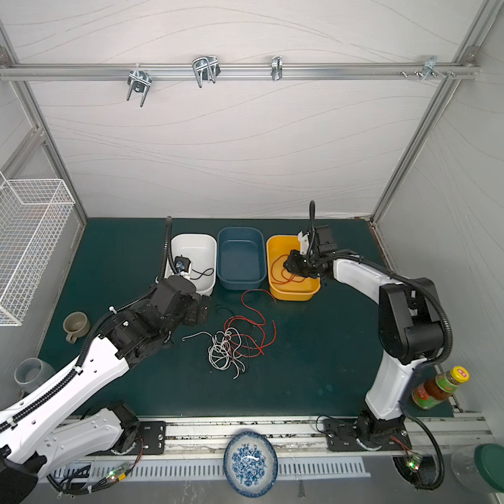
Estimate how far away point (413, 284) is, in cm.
55.6
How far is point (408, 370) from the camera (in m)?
0.555
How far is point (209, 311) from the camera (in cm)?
67.8
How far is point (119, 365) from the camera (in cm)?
46.9
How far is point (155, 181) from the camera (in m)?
1.127
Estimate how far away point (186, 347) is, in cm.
89.2
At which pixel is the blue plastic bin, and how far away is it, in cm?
(242, 253), 112.8 cm
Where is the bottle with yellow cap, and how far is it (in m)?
(428, 394), 0.743 m
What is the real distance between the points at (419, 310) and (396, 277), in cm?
7.5
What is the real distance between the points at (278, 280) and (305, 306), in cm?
12.6
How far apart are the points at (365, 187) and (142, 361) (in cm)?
103.5
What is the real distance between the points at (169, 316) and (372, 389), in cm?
47.1
